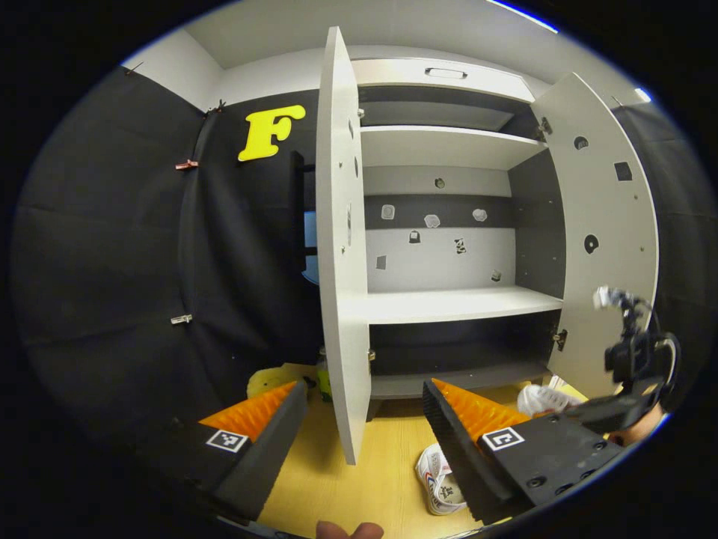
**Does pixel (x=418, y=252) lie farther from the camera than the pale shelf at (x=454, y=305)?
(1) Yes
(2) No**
(1)

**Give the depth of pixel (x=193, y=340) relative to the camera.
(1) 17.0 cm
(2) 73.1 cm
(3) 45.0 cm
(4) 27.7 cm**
(2)

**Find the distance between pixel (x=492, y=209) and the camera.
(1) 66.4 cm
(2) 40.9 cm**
(1)

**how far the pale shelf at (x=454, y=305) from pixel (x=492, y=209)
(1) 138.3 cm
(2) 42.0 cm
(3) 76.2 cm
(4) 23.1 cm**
(2)

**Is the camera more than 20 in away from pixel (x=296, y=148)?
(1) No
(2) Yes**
(2)

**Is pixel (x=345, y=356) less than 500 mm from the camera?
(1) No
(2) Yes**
(2)

